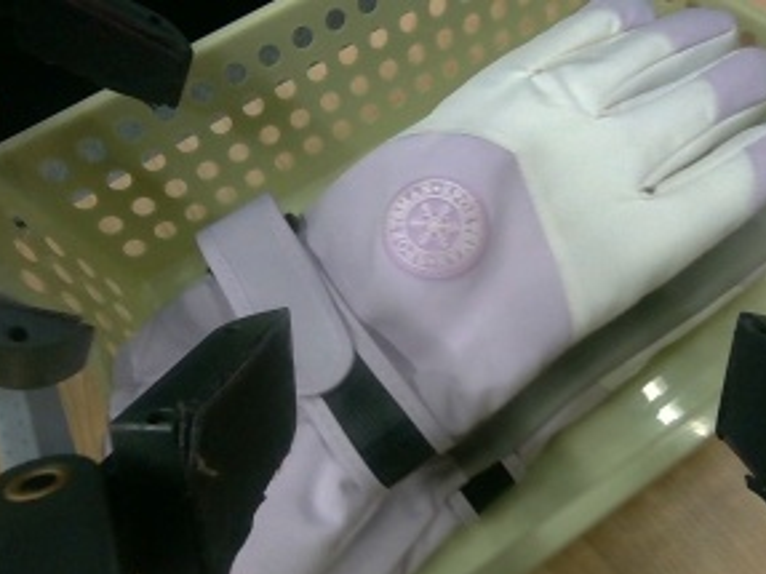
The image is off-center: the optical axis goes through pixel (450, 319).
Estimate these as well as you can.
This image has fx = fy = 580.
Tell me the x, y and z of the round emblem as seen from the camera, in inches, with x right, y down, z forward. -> (-0.2, -1.1, 6.5)
